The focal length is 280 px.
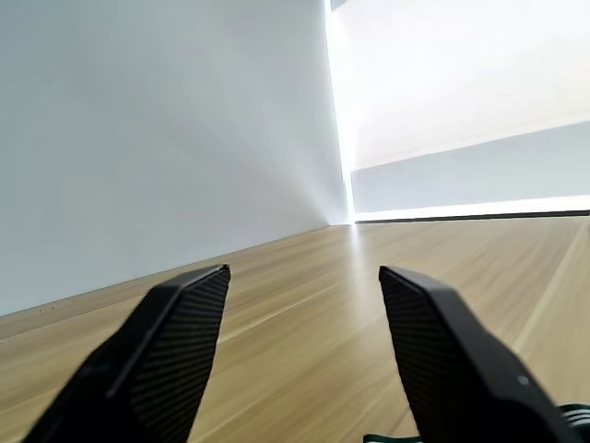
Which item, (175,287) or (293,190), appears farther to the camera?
(293,190)

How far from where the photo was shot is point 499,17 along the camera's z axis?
0.672 metres

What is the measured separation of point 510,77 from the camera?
2.269 ft

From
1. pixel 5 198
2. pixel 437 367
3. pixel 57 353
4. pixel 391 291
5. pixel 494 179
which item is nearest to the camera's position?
pixel 437 367

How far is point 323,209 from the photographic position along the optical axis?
0.979 meters

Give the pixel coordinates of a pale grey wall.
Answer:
(139, 137)

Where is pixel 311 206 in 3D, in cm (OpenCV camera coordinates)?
(3.9, -11.7, 94.6)

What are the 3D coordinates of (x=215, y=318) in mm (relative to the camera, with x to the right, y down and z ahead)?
(-27, 25, 91)

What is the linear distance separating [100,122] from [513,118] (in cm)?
97.2

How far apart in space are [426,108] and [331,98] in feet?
1.028

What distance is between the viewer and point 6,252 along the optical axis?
1.643 feet

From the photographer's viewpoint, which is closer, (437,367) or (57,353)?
(437,367)

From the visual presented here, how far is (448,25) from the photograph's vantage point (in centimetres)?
75.0

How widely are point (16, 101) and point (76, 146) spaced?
0.113 metres

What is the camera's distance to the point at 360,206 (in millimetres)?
1048

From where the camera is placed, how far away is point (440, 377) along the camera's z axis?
6.3 centimetres

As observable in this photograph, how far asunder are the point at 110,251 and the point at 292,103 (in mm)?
651

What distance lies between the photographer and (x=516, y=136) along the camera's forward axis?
2.344 feet
